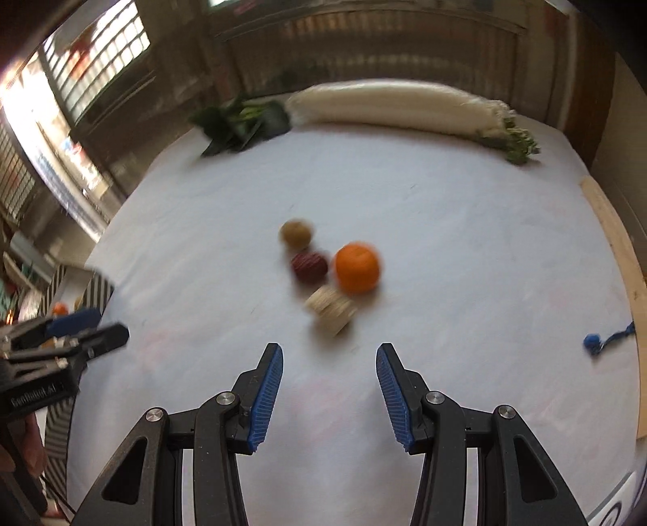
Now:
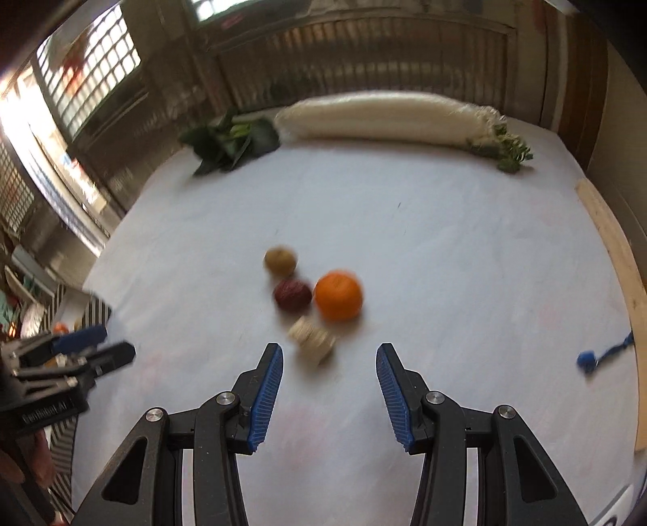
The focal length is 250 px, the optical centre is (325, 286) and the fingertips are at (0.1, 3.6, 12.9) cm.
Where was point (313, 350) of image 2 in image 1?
[331, 320]
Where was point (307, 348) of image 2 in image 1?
[326, 318]
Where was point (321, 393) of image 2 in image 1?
[339, 364]
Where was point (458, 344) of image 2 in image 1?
[472, 319]
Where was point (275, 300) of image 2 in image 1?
[292, 271]
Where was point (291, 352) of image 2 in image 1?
[308, 322]
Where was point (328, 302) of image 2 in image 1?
[348, 272]
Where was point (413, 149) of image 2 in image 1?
[425, 137]
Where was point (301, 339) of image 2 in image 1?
[319, 309]
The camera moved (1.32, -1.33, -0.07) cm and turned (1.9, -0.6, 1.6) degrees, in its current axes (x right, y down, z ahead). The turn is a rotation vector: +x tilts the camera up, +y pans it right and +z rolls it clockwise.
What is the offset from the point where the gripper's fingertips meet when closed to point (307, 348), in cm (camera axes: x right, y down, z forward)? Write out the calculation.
Match in image 1: (326, 318)
Lens distortion: small
Without the rotation = (326, 318) rotated by (-1.9, 0.6, -1.6) degrees = (330, 326)
Parallax in x = 330 - 307 = 23 px
Pixels from centre = 330 - 325 = 5 px
Depth = (focal length · move right - pixels from centre · move ahead) / parallax = (250 · 1.32 - 5 · (-0.07)) / 23 = (330 - (-0.35)) / 23 = 330.35 / 23 = 14.4 cm
Right of the camera = (x - centre x) · depth / focal length = (307 - 325) · 14.4 / 250 = -1.0 cm
Down from the camera = (y - centre y) · depth / focal length = (348 - 286) · 14.4 / 250 = 3.6 cm
From the fingertips = (right, down, depth) - fingertips = (-1.0, 3.6, 14.4) - (0.1, 3.6, 12.9) = (-1.1, 0.0, 1.5) cm
Between the fingers? maybe
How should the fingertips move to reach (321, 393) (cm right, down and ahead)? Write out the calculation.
Match in image 1: (339, 364)
Lens distortion: small
Without the rotation = (339, 364) rotated by (-1.9, 0.6, -1.6) degrees = (344, 373)
Parallax in x = 344 - 321 = 23 px
Pixels from centre = 344 - 325 = 19 px
Depth = (focal length · move right - pixels from centre · move ahead) / parallax = (250 · 1.32 - 19 · (-0.07)) / 23 = (330 - (-1.33)) / 23 = 331.33 / 23 = 14.4 cm
Right of the camera ≈ -0.2 cm
Down from the camera ≈ 6.6 cm
From the fingertips = (right, down, depth) - fingertips = (-0.2, 6.6, 14.4) - (0.1, 3.6, 12.9) = (-0.3, 3.0, 1.5) cm
Between the fingers? no
